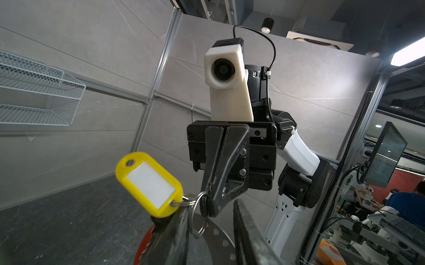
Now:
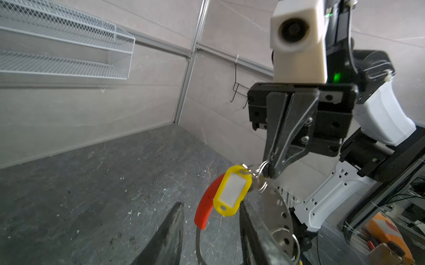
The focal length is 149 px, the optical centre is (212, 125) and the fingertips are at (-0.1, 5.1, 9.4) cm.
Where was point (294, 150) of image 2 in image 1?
[233, 185]
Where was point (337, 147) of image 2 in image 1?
[271, 180]
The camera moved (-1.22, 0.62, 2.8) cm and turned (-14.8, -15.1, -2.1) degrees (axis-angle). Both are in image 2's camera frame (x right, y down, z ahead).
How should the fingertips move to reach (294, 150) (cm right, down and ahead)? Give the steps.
Match in image 1: (233, 185)
Lens distortion: small
With the camera's turn undone = (233, 185) rotated by (14.8, 15.1, 2.1) degrees = (271, 148)
Parallax in x = 271 - 294 = -23 px
Pixels from centre = 271 - 212 = 59 px
Depth = (focal length * move right - pixels from centre * move ahead) / parallax = (149 * (-1.22) - 59 * 2.8) / (-23) = (-181.78 - 165.2) / (-23) = -346.98 / (-23) = 15.1 cm
Right of the camera = (x - centre x) * depth / focal length = (294 - 212) * 15.1 / 149 = 8.3 cm
Down from the camera = (y - centre y) * depth / focal length = (150 - 125) * 15.1 / 149 = 2.5 cm
Offset = (right, down, depth) - fingertips = (8.3, 2.5, 15.1) - (-0.1, 5.1, 9.4) = (8.4, -2.6, 5.7) cm
Would the fingertips close on that exact spot? no
